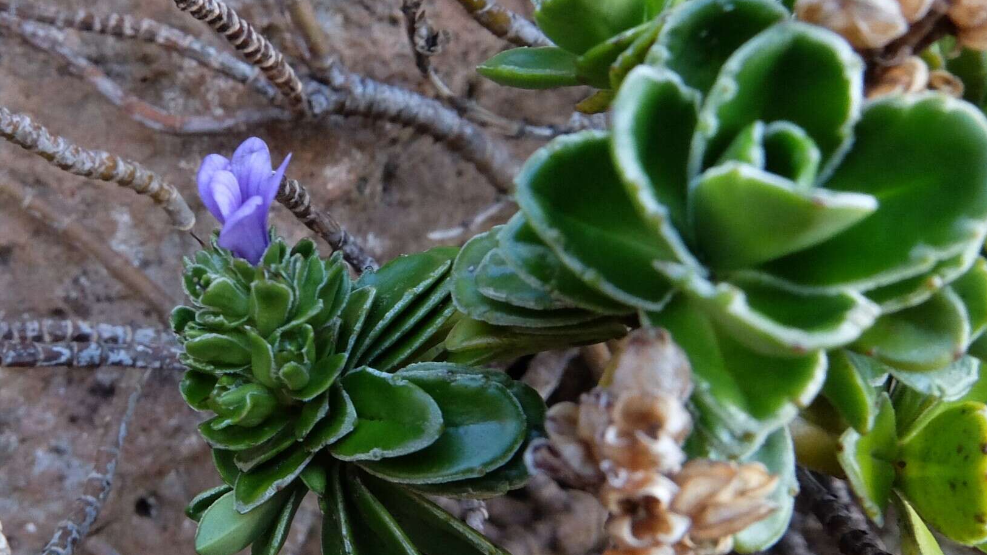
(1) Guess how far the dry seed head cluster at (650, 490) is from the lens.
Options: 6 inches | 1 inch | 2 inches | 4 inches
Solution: 4 inches
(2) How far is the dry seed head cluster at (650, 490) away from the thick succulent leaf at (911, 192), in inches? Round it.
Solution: 1 inch
